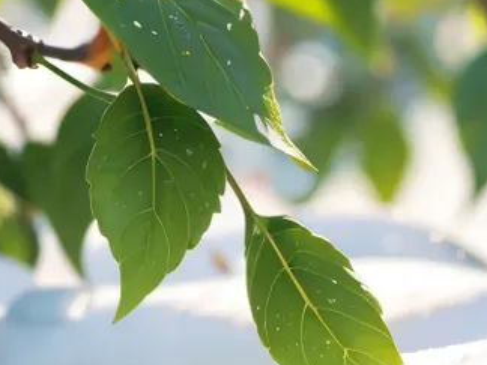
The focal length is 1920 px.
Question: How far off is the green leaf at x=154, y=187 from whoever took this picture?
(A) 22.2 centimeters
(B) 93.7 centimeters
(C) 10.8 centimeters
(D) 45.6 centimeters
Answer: (D) 45.6 centimeters

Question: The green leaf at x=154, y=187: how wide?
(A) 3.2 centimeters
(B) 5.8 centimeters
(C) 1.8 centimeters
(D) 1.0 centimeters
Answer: (A) 3.2 centimeters

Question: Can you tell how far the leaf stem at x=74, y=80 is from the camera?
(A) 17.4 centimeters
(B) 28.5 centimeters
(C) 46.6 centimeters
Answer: (C) 46.6 centimeters

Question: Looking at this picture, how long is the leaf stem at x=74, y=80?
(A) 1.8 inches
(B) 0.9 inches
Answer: (B) 0.9 inches

